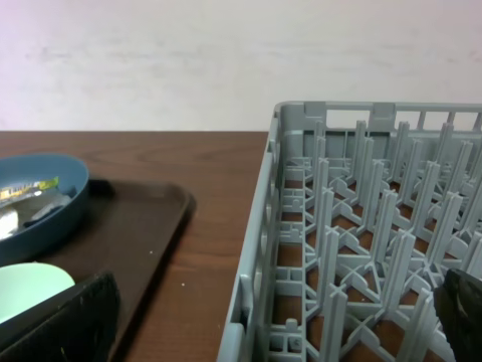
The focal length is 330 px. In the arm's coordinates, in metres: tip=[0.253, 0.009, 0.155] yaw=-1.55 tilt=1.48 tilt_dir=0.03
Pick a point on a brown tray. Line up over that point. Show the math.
Brown tray: at (121, 241)
Spot straight below the gripper: below the picture
Offset right in the picture: about -0.180 m
Offset up in the picture: about 0.216 m
Picture right, in the arm's axes = (cos(yaw), sin(yaw)) = (cos(-1.55), sin(-1.55)) = (0.021, -1.000)
Picture up, in the arm's axes = (-sin(yaw), cos(yaw)) = (1.000, 0.021)
Move = offset right * picture right + offset up * picture up = -0.180 * (0.021, -1.000) + 0.216 * (1.000, 0.021) = (0.212, 0.185) m
Goal = tip + move = (0.253, 0.009) + (0.212, 0.185) = (0.465, 0.194) m
Distance to move = sqrt(0.212^2 + 0.185^2) = 0.281 m
Lined up before the move (within 0.02 m)? 0.281 >= 0.02, so no
